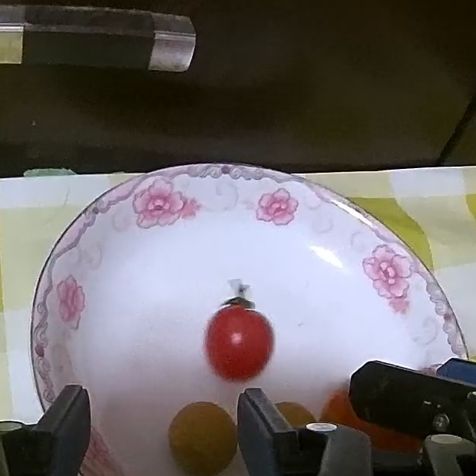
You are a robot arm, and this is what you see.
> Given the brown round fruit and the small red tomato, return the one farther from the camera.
the small red tomato
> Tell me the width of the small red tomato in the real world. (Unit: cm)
3.0 centimeters
